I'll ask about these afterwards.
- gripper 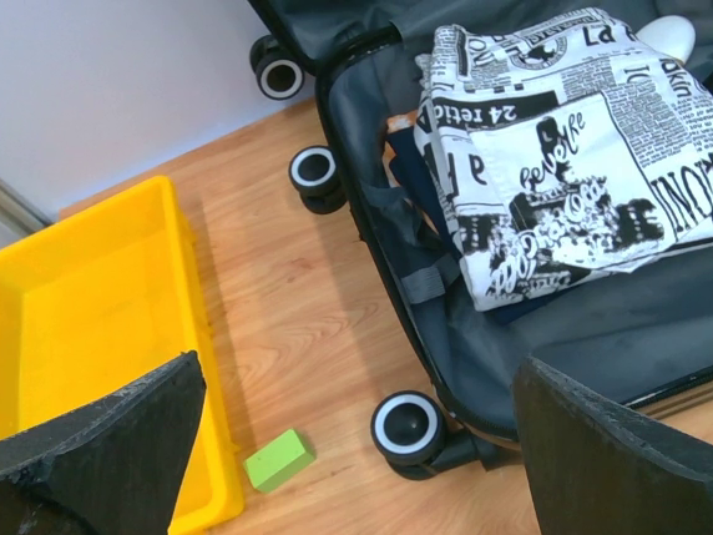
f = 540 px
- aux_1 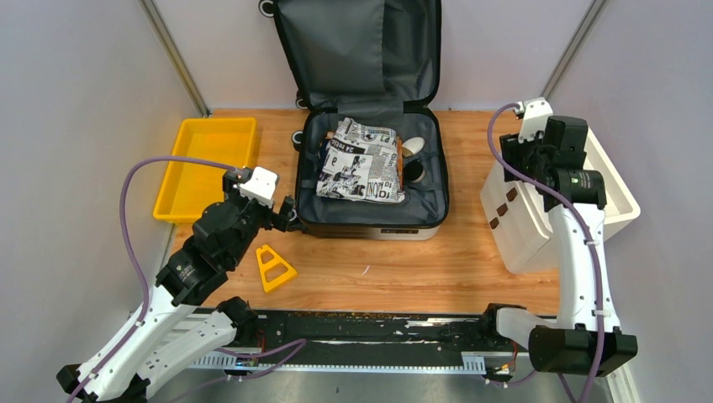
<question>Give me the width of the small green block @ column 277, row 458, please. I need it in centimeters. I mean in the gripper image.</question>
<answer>I'd estimate 3.2 cm.</answer>
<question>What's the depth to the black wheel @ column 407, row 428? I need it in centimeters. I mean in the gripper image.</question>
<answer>I'd say 38.1 cm.</answer>
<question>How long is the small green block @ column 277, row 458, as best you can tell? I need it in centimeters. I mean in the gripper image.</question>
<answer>5.3 cm end to end.</answer>
